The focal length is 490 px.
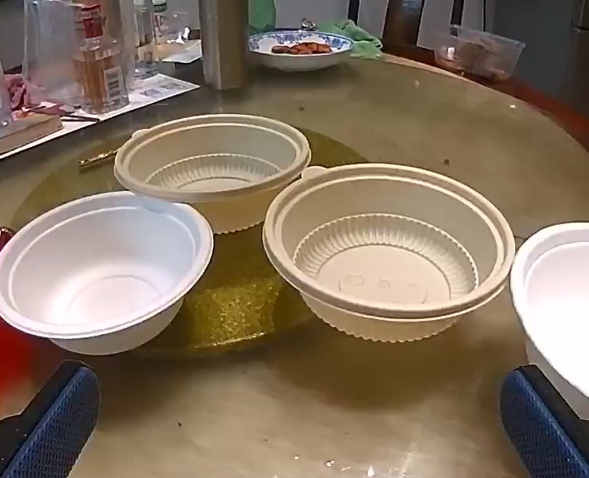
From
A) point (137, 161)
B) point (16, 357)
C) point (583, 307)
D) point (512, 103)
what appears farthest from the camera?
point (512, 103)

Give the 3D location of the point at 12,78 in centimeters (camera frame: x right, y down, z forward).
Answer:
(-40.7, -23.2, 58.9)

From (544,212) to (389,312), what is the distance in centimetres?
30.1

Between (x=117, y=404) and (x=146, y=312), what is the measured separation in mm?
89

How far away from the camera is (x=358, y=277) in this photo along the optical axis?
1.017ft

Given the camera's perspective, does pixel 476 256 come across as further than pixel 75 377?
Yes

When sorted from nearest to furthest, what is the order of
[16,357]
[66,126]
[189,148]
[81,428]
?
[81,428]
[16,357]
[189,148]
[66,126]

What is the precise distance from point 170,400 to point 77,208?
139mm

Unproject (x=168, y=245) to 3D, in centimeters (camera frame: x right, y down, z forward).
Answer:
(-7.9, 0.4, 29.8)

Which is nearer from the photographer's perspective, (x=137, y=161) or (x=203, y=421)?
(x=203, y=421)

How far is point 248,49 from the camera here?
2.010 feet

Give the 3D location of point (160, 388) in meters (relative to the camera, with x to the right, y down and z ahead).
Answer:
(-0.081, 0.091, 0.277)

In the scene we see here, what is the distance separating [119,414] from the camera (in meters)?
0.260

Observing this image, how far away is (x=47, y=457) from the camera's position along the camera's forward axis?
81 millimetres

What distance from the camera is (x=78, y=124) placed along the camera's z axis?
1.753ft

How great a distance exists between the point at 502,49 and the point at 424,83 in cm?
18.6

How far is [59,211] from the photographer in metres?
0.294

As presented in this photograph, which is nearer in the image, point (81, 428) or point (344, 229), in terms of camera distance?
point (81, 428)

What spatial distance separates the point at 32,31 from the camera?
1.745 ft

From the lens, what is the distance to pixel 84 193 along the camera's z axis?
41.4cm

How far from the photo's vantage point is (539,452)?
0.280ft

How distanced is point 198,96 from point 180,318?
411mm

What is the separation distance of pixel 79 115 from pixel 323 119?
12.21 inches
